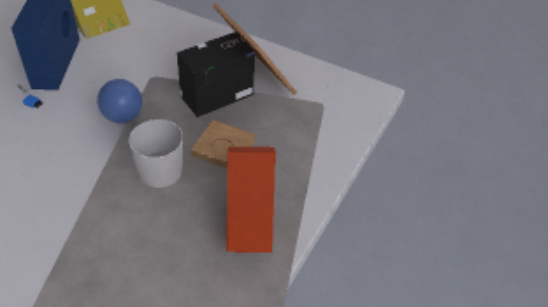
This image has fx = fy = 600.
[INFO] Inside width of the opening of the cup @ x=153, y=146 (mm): 69
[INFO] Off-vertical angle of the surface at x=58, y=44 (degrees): 1
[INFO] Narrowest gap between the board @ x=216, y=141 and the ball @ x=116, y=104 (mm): 101
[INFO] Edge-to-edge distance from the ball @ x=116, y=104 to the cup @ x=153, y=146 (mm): 61
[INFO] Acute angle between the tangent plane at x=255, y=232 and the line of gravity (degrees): 31
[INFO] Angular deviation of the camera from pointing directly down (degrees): 43
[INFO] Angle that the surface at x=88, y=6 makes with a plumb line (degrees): 39
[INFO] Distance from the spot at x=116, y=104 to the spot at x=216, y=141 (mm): 154
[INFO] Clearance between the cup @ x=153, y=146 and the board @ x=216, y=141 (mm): 19
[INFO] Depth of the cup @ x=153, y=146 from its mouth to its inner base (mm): 59
